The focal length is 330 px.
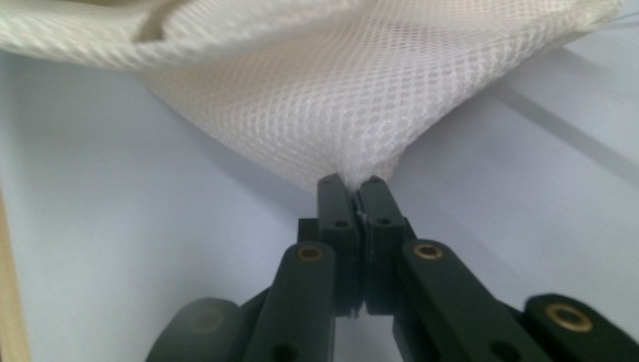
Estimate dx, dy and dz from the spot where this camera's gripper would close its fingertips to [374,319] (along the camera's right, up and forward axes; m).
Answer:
(0.012, -0.044, 0.008)

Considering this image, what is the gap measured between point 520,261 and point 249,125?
0.407ft

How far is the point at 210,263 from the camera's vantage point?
5.51 inches

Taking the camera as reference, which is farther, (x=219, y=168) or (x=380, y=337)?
(x=219, y=168)

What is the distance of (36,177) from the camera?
175mm

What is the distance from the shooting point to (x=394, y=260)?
7.6 centimetres

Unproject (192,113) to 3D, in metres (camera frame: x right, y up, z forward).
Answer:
(-0.066, 0.035, 0.169)

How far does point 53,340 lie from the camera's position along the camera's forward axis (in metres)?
0.129

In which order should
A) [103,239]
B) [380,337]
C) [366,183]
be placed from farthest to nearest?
[103,239], [380,337], [366,183]

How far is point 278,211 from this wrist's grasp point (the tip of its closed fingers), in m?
0.043

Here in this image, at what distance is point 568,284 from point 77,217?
0.216 m

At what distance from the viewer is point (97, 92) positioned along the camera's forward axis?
203 mm

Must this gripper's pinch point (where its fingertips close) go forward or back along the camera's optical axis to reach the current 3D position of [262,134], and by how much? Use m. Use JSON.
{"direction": "forward", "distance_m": 0.023}

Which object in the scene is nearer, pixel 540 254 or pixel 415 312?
pixel 415 312

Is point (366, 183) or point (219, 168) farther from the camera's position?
point (219, 168)

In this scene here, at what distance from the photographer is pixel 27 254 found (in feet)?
0.497

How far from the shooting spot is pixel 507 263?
130 mm

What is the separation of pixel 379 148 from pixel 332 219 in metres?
0.035

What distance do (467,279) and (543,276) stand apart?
3.50 inches

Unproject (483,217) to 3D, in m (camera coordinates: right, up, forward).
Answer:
(0.071, -0.016, 0.141)

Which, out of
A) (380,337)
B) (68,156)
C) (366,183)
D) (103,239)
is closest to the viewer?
(366,183)

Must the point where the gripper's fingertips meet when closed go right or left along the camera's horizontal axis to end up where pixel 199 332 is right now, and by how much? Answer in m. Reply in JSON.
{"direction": "left", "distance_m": 0.028}

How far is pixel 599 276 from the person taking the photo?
0.123 m

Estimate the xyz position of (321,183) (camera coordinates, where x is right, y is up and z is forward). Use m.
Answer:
(0.001, -0.001, 0.101)

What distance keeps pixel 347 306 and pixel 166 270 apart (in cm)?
9.2

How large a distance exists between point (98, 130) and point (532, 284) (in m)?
0.228

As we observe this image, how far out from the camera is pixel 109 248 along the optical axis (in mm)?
146
